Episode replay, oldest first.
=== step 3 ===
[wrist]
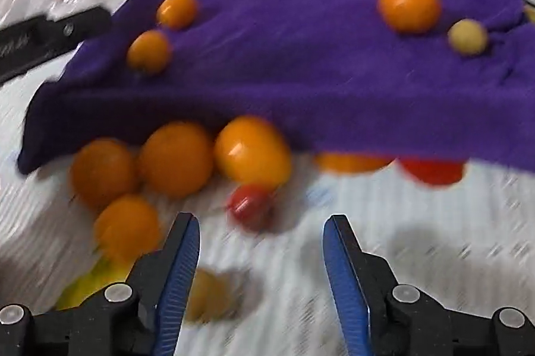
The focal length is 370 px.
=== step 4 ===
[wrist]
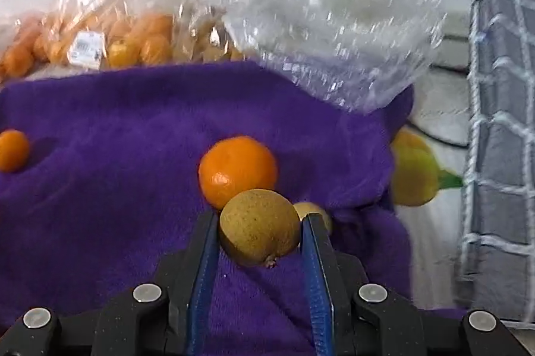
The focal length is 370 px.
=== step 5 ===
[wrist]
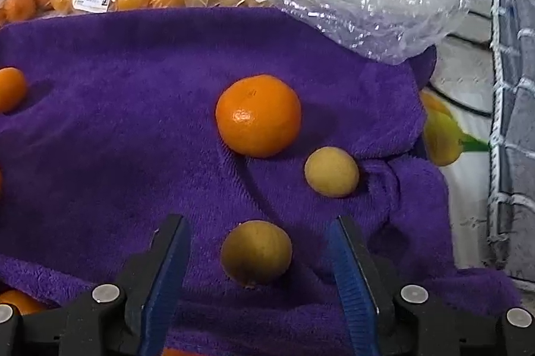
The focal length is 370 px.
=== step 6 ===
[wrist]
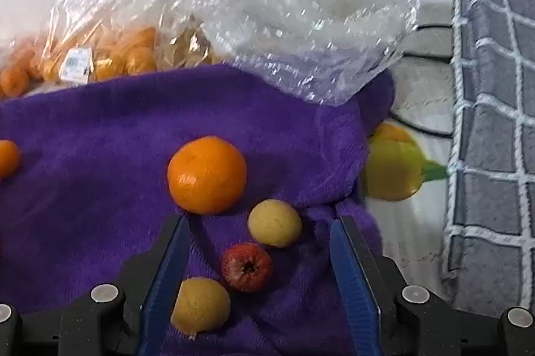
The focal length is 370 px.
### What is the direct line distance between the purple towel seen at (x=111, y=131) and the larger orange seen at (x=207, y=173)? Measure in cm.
13.9 centimetres

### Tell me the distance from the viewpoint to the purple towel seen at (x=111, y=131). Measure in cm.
28.2 centimetres

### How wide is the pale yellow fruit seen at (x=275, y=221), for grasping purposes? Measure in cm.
2.6 centimetres

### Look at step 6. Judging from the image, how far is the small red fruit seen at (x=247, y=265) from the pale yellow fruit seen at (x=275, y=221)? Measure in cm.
2.6 centimetres

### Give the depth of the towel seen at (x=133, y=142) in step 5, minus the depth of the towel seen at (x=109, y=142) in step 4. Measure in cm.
-6.2 centimetres

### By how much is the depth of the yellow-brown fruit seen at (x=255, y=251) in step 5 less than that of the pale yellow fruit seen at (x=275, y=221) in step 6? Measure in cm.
3.6 centimetres

